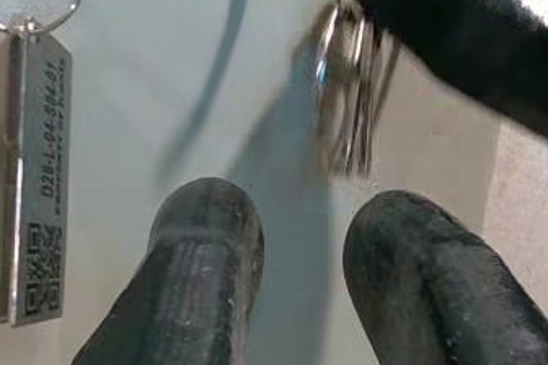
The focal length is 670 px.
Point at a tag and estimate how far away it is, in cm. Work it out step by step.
Pixel: (41, 62)
Edge pixels: (30, 324), (41, 34)
Apparent span = √((41 − 30)² + (324 − 34)²) = 290 px
True span ≈ 4.9 cm
Distance = focal length × true span ÷ apparent span = 670 × 4.9 ÷ 290 = 11.3 cm
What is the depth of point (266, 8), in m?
0.16
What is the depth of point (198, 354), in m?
0.06
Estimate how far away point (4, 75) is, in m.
0.12
